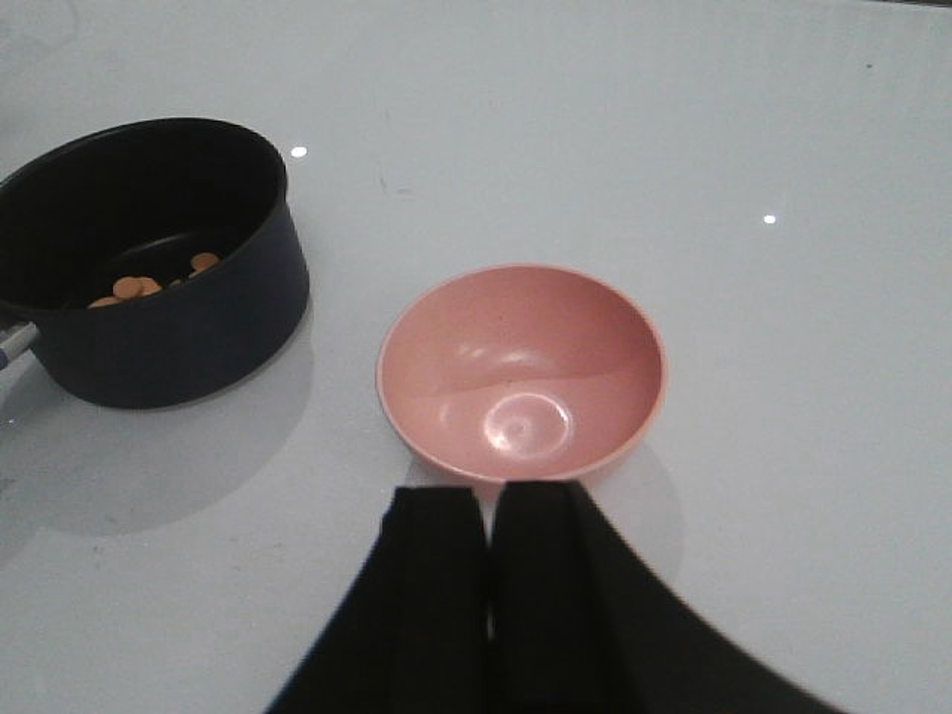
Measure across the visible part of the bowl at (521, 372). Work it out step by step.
Real size ~ 13.8 cm
Edge pixels: (376, 376), (665, 368)
Size in the image = sqrt((665 - 376)**2 + (376 - 368)**2) = 289 px
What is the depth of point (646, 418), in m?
0.327
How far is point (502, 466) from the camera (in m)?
0.373
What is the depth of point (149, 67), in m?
0.723
